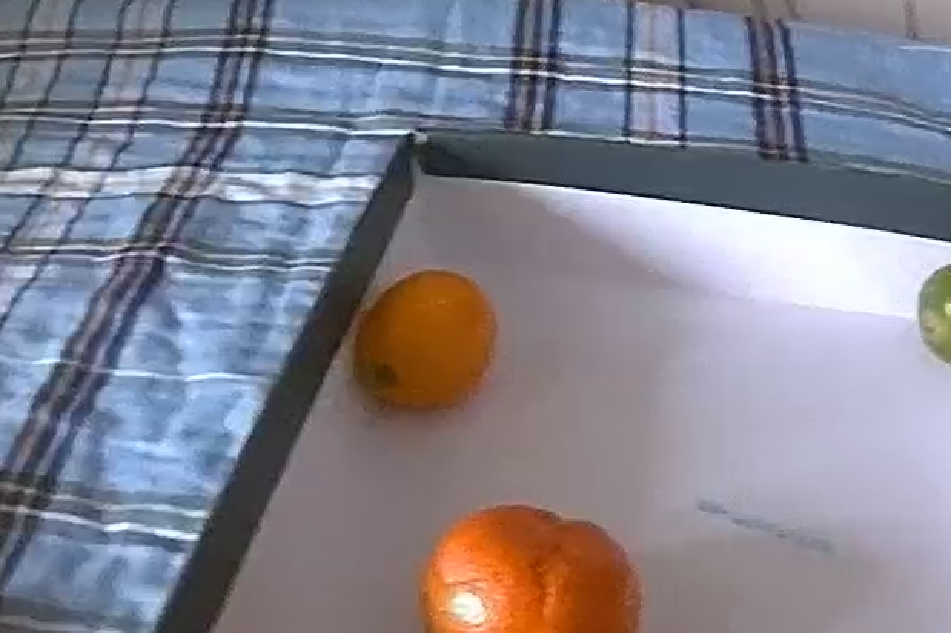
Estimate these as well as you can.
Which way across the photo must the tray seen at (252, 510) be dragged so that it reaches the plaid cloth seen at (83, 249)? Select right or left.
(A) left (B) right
(A) left

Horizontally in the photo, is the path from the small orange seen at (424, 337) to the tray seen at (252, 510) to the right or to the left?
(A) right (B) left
(B) left

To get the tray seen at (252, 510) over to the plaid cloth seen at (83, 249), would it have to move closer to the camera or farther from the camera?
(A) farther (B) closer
(A) farther

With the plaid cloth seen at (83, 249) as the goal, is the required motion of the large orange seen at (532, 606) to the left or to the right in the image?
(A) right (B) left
(B) left

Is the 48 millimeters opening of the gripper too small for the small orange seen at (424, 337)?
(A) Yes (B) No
(B) No

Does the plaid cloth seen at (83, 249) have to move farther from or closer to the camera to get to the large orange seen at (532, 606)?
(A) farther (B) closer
(B) closer

